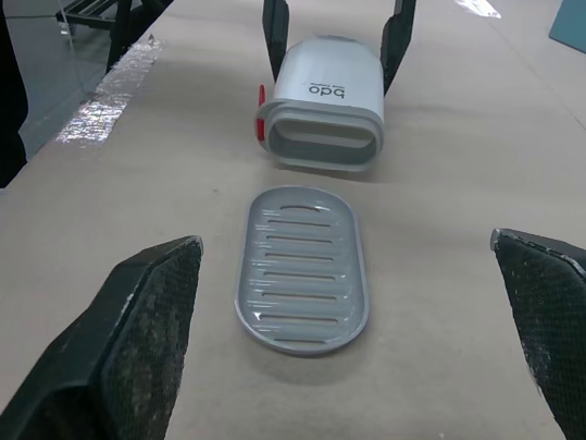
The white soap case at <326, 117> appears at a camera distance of 22.4 cm.
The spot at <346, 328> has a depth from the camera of 17.2 cm.
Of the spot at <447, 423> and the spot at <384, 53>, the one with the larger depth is the spot at <384, 53>.
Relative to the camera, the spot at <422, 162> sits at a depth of 27.4 cm.
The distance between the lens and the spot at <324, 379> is 15.6 cm.
